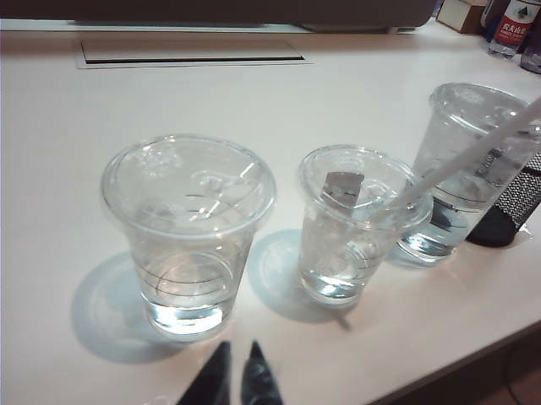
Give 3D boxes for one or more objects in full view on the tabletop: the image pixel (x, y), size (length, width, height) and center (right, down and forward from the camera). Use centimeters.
1. clear plastic cup: [189, 210]; [8.7, 8.0, 12.6]; [-5.3, 3.4, 25.5] cm

